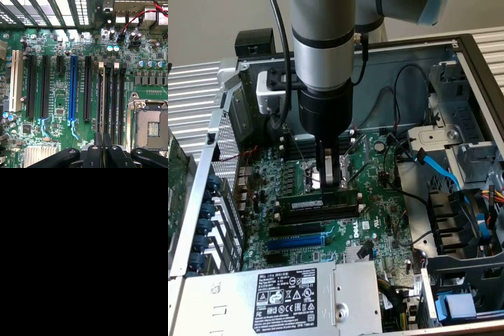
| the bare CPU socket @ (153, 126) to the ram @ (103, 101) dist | 8.0 cm |
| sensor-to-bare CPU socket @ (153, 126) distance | 18.9 cm |
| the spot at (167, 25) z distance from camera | 17.0 cm |
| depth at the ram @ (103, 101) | 19.4 cm |
